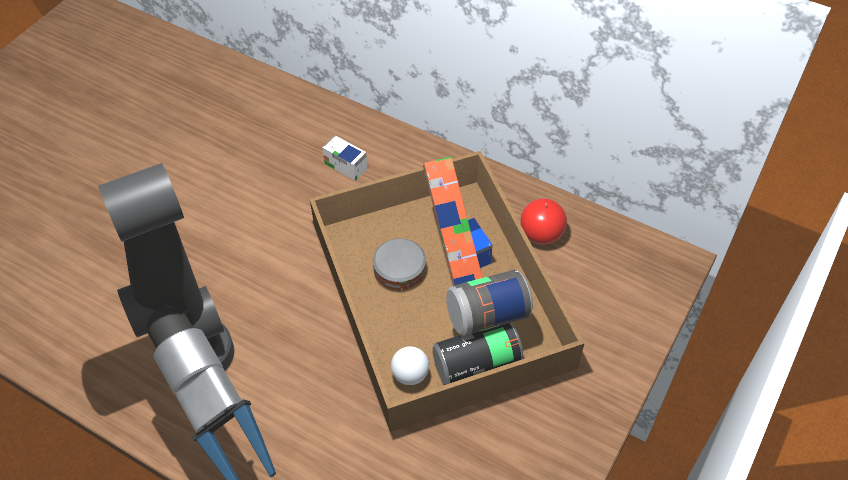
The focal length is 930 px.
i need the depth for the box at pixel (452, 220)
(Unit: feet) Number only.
4.7

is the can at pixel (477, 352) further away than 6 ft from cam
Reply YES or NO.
NO

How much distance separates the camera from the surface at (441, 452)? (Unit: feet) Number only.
4.3

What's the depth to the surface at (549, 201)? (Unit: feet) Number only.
4.9

